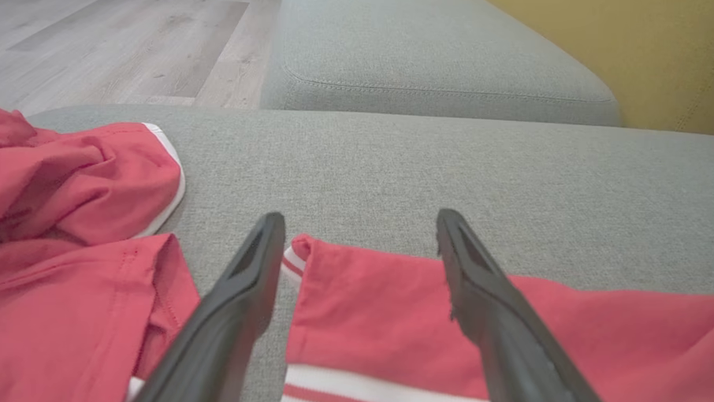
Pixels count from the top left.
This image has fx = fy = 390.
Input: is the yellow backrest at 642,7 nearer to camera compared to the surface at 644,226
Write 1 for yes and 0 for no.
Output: 0
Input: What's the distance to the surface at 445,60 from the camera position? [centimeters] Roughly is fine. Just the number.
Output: 57
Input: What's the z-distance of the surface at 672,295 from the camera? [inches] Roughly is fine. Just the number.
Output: 7
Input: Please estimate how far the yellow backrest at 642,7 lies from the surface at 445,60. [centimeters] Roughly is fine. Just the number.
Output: 36
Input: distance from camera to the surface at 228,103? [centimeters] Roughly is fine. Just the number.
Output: 115
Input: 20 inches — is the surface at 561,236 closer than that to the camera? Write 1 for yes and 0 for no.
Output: 1
